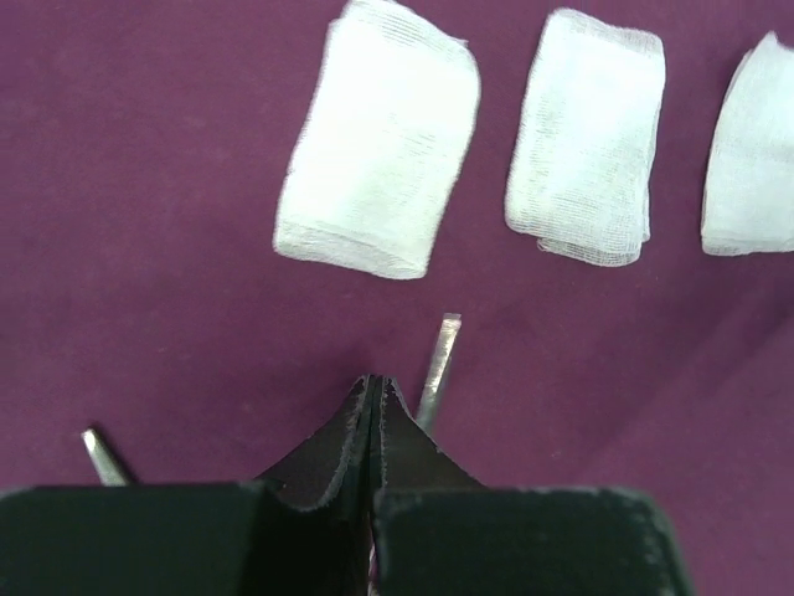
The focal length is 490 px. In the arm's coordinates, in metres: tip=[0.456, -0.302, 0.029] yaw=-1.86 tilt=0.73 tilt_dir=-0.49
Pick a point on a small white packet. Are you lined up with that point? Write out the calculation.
Small white packet: pixel (381, 148)
Where the gripper would land, going straight down: (374, 374)
Gap right in the picture ≈ 0.002 m
Gap up in the picture ≈ 0.070 m
Picture right, in the arm's axes = (cos(yaw), sin(yaw)) = (cos(-1.86), sin(-1.86)) = (-0.285, -0.958)
Picture up, in the arm's axes = (-sin(yaw), cos(yaw)) = (0.958, -0.285)
Move = gap right · picture right + gap up · picture up = 0.002 · (-0.285, -0.958) + 0.070 · (0.958, -0.285) = (0.066, -0.022) m
Target = tip + move = (0.456, -0.302) + (0.066, -0.022) = (0.522, -0.324) m
Length of the move = √(0.066² + (-0.022)²) = 0.070 m
Lined up (within 0.02 m)? 0.070 ≥ 0.02, so no
